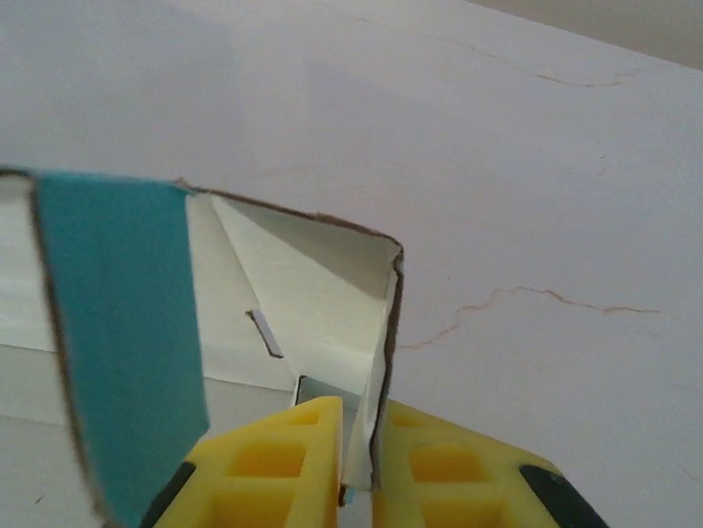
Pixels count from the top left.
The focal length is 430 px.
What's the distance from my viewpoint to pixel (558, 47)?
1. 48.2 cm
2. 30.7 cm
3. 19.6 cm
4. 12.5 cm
2. 30.7 cm
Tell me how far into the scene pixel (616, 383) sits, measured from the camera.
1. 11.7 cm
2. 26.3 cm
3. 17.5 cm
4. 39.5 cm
3. 17.5 cm
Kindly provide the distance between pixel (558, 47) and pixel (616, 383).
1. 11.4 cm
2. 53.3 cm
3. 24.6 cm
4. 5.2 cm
3. 24.6 cm
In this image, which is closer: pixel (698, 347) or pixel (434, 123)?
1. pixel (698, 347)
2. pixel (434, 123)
1. pixel (698, 347)
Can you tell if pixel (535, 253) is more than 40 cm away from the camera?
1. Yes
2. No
2. No
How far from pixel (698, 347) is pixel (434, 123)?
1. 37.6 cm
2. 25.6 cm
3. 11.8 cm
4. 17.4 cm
4. 17.4 cm
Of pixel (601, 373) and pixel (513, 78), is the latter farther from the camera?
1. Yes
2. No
1. Yes
